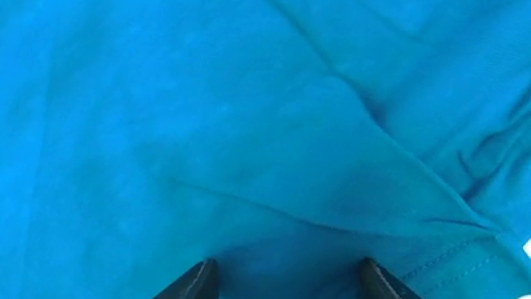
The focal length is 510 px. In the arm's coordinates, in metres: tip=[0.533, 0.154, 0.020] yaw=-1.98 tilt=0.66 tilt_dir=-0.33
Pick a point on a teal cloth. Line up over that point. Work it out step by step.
Teal cloth: pixel (127, 87)
Where the gripper would land: (287, 273)
Offset right in the image ≈ -0.042 m
Offset up in the image ≈ 0.052 m
Image right, in the arm's axes = (cos(yaw), sin(yaw)) = (cos(-1.98), sin(-1.98)) = (-0.398, -0.917)
Image up, in the arm's axes = (-sin(yaw), cos(yaw)) = (0.917, -0.398)
Move = offset right · image right + offset up · image up = -0.042 · (-0.398, -0.917) + 0.052 · (0.917, -0.398) = (0.064, 0.018) m
Goal = tip + move = (0.533, 0.154) + (0.064, 0.018) = (0.597, 0.172) m
Length of the move = √(0.064² + 0.018²) = 0.066 m
Lined up before moving (within 0.02 m)? 0.066 ≥ 0.02, so no
